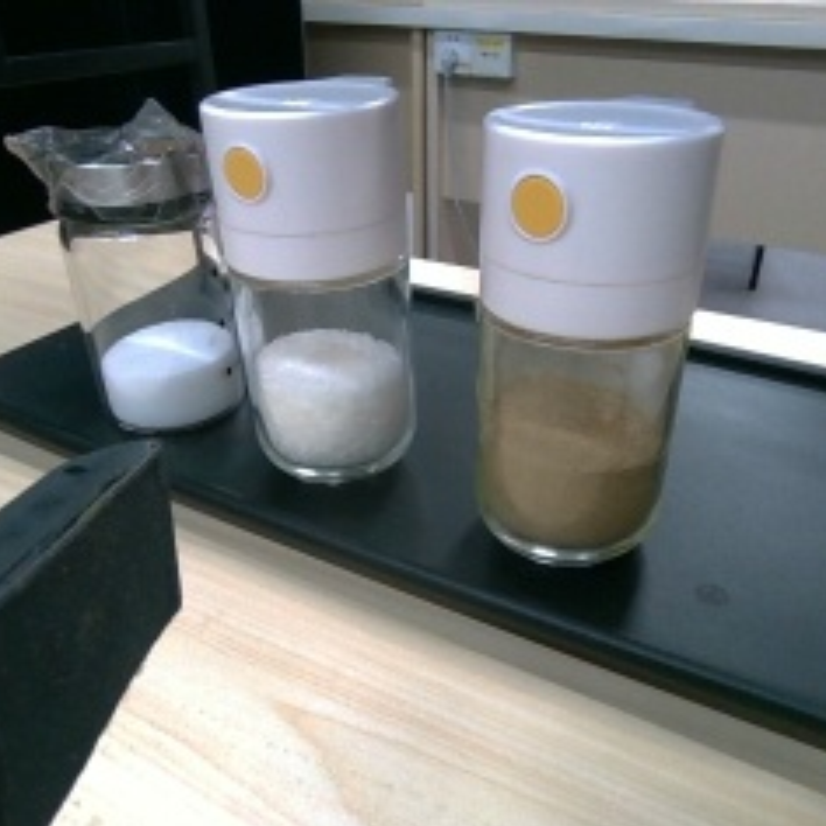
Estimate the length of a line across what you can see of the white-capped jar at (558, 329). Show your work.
True span ≈ 5.3 cm
Endpoints: (481, 326), (684, 334)
Apparent span = √((684 - 481)² + (334 - 326)²) = 203 px
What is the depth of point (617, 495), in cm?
21.9
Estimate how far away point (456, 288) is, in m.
0.469
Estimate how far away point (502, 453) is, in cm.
22.4
